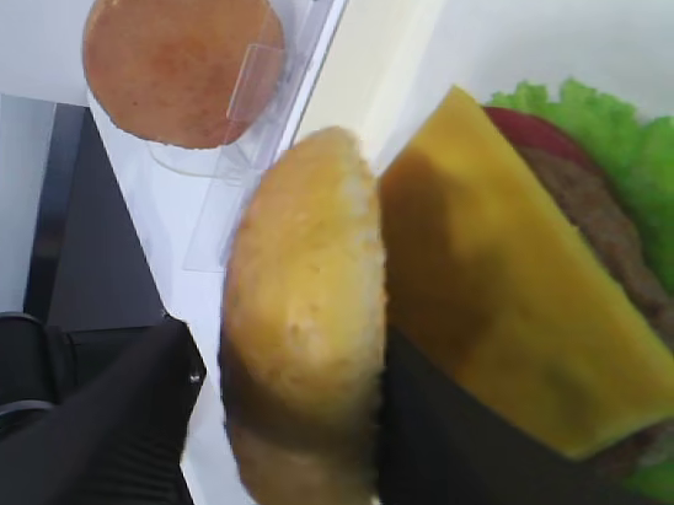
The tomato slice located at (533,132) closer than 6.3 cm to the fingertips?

no

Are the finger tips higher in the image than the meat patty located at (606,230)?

No.

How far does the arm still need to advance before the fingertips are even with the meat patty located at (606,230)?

The meat patty located at (606,230) is 0.9 cm ahead.

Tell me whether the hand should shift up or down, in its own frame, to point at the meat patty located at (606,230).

For pointing at the meat patty located at (606,230), the required vertical shift in the gripper's frame is up.

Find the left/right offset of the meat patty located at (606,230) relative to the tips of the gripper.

6.6 cm right or so.

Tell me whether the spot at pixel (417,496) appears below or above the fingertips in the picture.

In the picture, the spot at pixel (417,496) is below the fingertips.

